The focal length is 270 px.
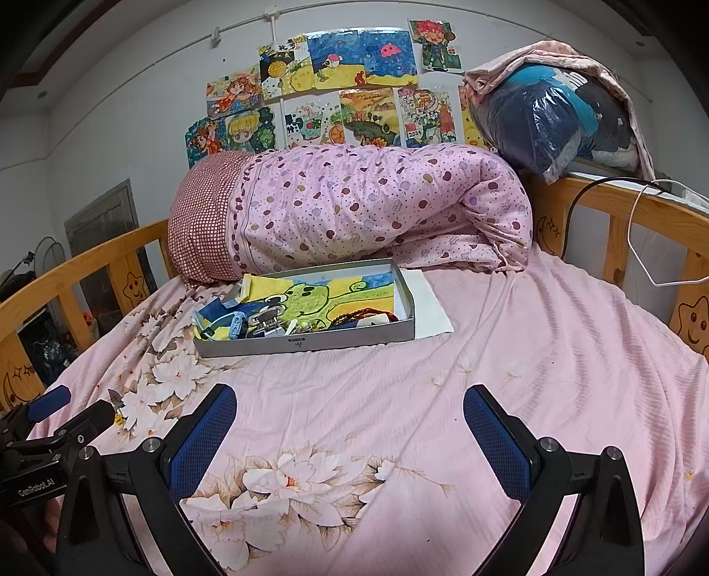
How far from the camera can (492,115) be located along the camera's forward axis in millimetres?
475

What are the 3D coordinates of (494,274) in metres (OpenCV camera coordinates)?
(0.284, -0.066, 0.479)

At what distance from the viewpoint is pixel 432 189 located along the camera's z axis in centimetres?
47.4

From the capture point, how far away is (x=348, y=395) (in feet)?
0.954

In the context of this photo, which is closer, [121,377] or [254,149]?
[121,377]

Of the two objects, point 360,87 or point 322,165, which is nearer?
point 322,165

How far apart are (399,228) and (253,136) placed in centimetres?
100.4

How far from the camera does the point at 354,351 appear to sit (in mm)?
364

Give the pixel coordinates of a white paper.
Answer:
[428,305]

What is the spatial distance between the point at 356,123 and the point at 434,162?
2.652 ft

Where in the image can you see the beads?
[359, 315]

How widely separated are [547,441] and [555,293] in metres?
0.406

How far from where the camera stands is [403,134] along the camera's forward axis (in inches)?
41.70

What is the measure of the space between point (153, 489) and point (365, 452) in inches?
8.14

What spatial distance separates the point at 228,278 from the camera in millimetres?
652

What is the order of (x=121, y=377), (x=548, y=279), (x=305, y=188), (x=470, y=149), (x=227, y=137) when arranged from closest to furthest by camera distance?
(x=121, y=377)
(x=548, y=279)
(x=470, y=149)
(x=305, y=188)
(x=227, y=137)

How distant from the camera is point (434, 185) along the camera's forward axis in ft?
1.542

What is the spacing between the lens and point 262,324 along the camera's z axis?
40.9cm

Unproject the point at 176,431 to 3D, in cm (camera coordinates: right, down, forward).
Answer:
(-5.8, 4.1, 7.1)
